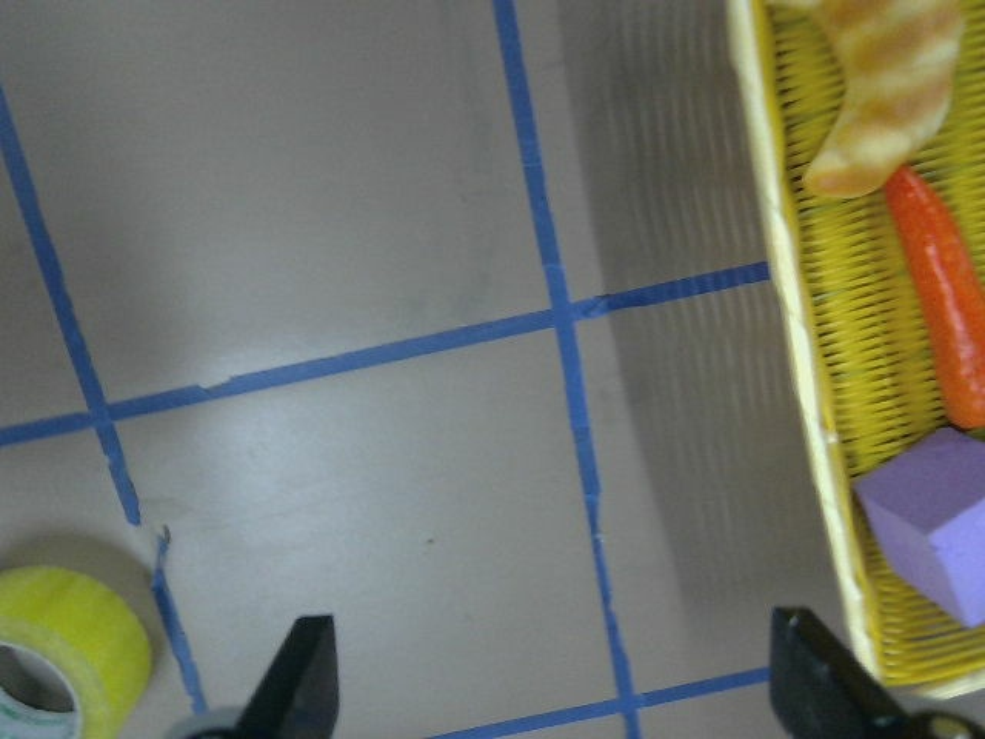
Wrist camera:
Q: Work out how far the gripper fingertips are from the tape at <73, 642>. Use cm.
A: It measures 29.7 cm.
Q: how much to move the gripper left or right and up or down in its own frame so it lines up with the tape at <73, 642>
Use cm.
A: Shift 22.0 cm left and 9.4 cm down.
